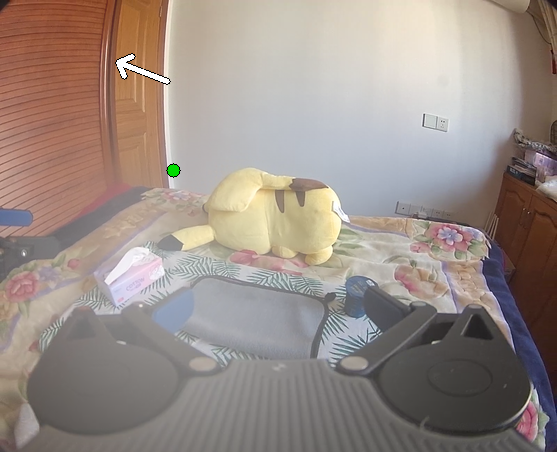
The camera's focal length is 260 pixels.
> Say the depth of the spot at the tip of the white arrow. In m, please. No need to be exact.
1.08 m
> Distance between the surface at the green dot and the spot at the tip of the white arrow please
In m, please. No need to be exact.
0.96 m
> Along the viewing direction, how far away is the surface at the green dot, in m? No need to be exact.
1.86 m
